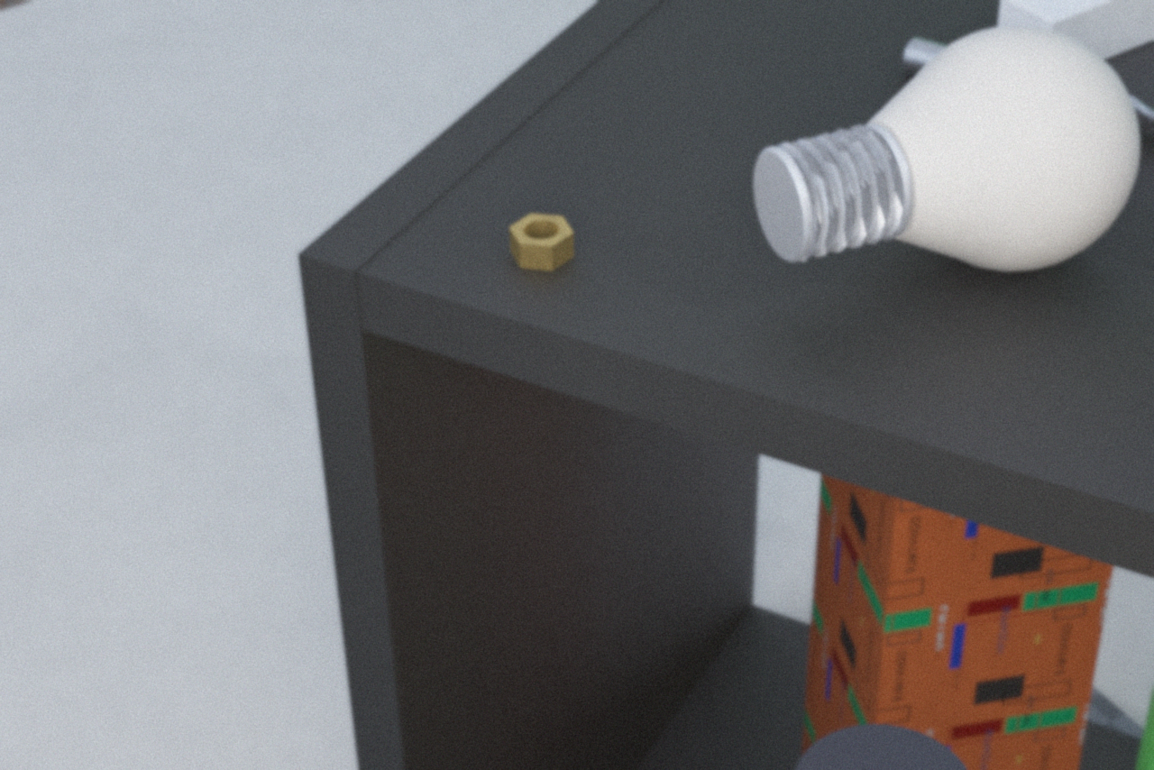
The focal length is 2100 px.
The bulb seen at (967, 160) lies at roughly 44 centimeters from the camera.
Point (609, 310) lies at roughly 46 centimeters from the camera.
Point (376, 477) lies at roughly 51 centimeters from the camera.
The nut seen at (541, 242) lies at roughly 47 centimeters from the camera.
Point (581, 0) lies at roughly 128 centimeters from the camera.
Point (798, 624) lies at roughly 81 centimeters from the camera.
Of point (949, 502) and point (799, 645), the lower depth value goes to point (949, 502).
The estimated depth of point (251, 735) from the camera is 79 centimeters.
